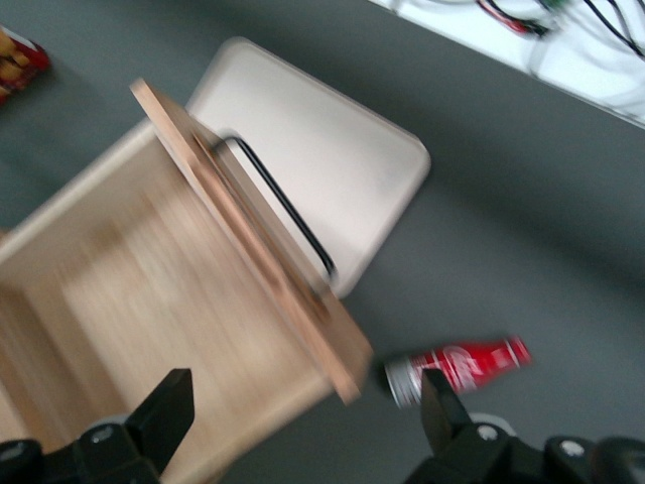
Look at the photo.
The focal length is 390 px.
Question: Looking at this photo, would you say the surface at (75, 354) is nearer to the camera than the red can? (Use "None" if it's out of view.)
Answer: yes

Question: Find the drawer. Give the pixel, then the depth in mm. (Use "None" if it's out of view.)
Answer: (152, 304), 373 mm

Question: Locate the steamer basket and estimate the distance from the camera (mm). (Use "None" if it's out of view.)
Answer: None

Question: distance camera the surface at (554, 352)
Answer: Around 539 mm.

